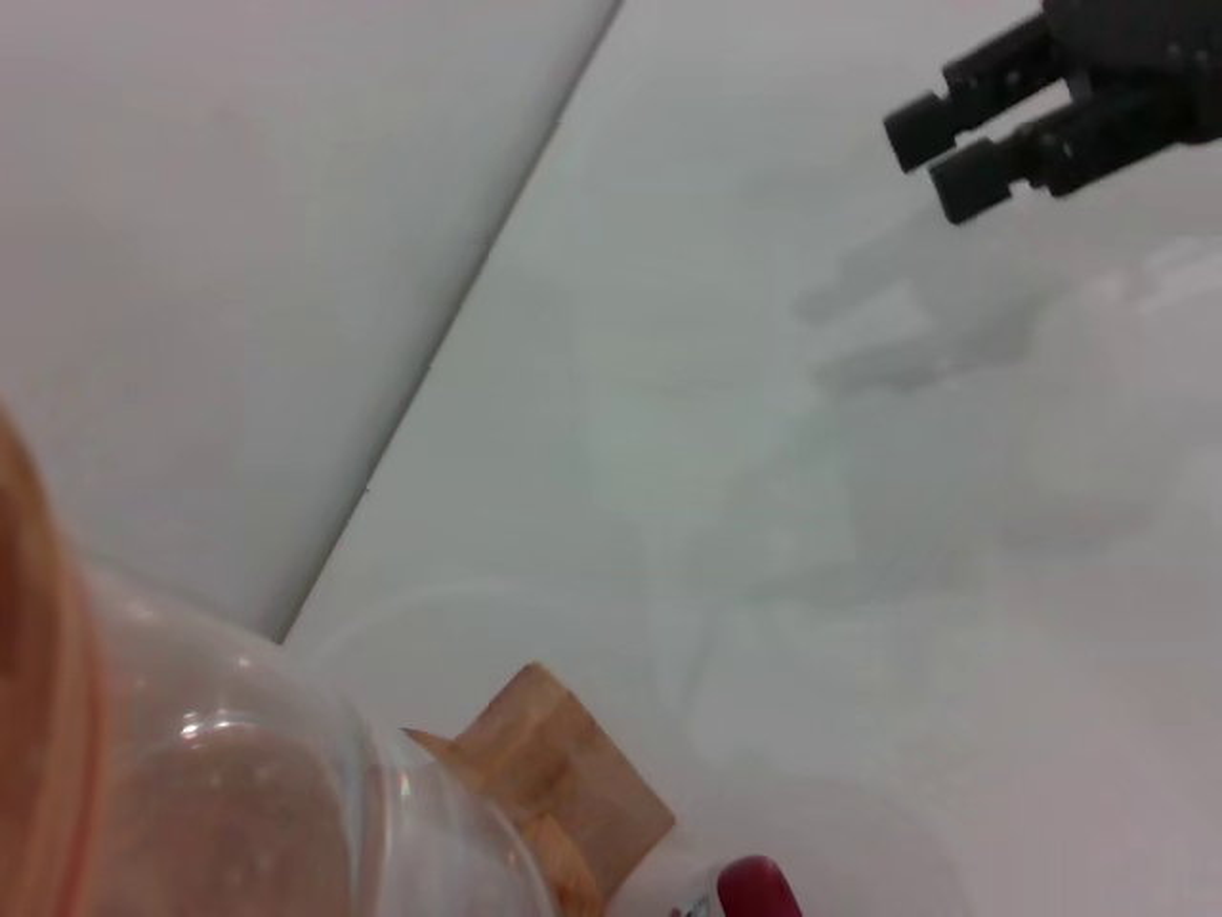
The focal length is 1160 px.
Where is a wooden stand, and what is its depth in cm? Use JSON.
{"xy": [531, 753], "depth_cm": 28.5}
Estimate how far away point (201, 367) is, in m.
0.411
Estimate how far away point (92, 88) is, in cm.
35.1
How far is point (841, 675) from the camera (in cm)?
40.4
